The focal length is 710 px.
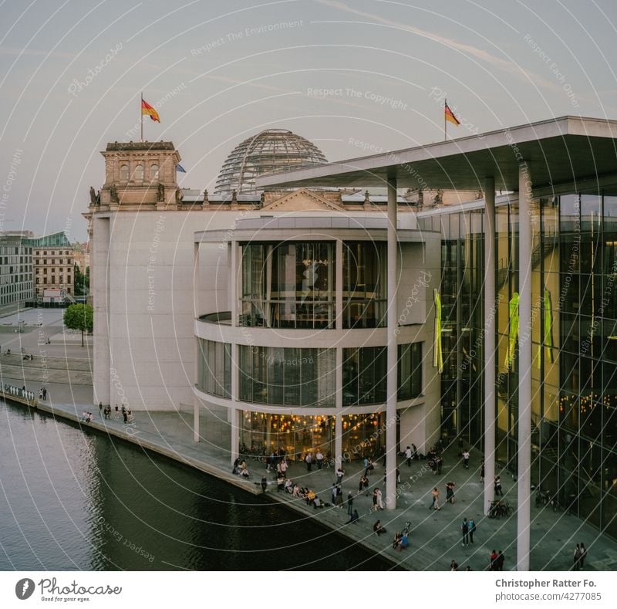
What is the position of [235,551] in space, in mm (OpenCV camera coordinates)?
(-3106, 10517, 30234)

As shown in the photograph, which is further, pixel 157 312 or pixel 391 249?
pixel 157 312

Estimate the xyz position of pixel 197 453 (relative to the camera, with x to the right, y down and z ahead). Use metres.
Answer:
(-6.94, 9.33, 44.47)

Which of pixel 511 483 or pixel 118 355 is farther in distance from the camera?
pixel 118 355

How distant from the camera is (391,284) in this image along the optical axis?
35.0 metres

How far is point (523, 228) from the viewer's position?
87.1 feet

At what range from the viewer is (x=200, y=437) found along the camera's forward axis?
4753cm

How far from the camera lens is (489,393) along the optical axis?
1280 inches

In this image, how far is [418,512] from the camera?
33.4 m

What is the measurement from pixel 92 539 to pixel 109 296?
30.1 meters

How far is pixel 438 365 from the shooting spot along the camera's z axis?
3969cm

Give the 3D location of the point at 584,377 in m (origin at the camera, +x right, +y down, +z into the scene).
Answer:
(12.03, 3.16, 30.95)

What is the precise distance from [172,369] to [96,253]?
38.2 feet

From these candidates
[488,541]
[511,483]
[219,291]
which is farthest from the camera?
[219,291]

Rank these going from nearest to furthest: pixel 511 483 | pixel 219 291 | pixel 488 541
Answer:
pixel 488 541, pixel 511 483, pixel 219 291

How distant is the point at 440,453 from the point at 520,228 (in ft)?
68.2

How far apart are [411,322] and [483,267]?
5.49m

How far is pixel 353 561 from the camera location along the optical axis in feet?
94.6

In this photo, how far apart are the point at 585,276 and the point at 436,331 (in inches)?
391

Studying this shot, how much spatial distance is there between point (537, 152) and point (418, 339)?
65.2 feet

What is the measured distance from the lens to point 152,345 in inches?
2265

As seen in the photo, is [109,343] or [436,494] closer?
[436,494]

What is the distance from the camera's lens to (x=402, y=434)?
4434 centimetres
